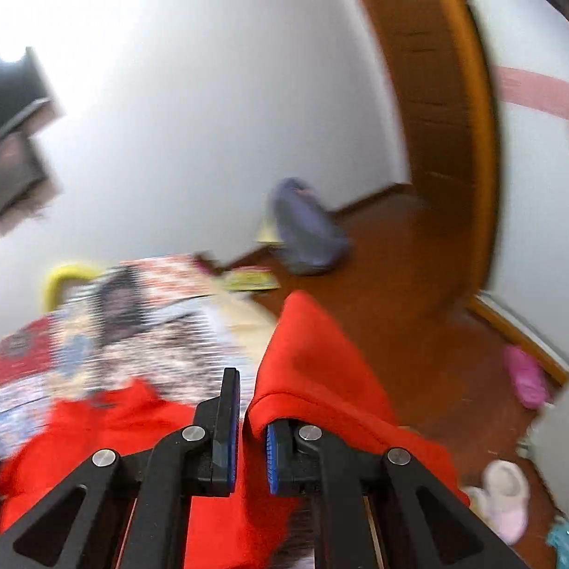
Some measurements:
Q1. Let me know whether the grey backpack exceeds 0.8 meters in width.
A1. no

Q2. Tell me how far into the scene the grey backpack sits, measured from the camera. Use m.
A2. 1.27 meters

